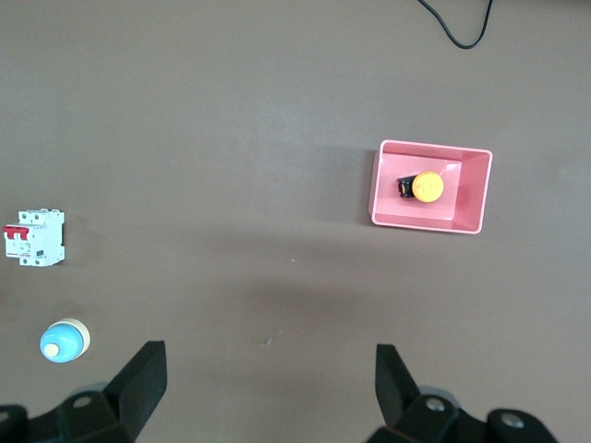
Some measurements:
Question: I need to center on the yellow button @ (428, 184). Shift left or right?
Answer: right

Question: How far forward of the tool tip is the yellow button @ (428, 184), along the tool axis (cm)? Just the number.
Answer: 29.1

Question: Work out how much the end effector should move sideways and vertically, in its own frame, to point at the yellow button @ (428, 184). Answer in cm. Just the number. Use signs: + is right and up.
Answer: (17.6, 7.5)

